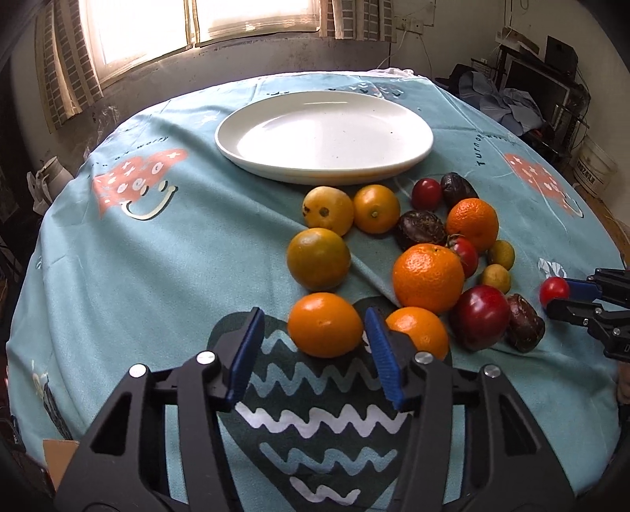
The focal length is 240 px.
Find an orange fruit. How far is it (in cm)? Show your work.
Pixel: (325, 326)
Opposite edges: (293, 341), (355, 310)
Size in the image = √((355 - 293)² + (341 - 310)²) = 69 px
Real size ≈ 3.6 cm
Depth = focal length · real size / size in the image = 240 · 3.6 / 69 = 12.5 cm
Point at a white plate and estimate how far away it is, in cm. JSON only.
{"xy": [314, 137], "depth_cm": 27.4}
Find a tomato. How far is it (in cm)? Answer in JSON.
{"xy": [427, 191], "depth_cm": 18.6}
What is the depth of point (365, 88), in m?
0.372
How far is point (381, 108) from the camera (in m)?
0.309
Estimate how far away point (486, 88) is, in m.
0.764
